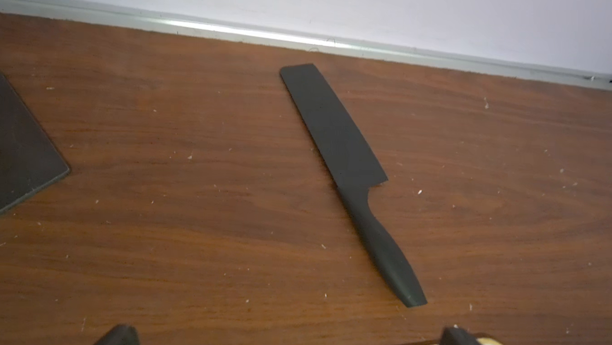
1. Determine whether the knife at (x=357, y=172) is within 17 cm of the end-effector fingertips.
no
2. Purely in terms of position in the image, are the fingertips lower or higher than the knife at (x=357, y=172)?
lower
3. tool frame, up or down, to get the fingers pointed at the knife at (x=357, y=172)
down
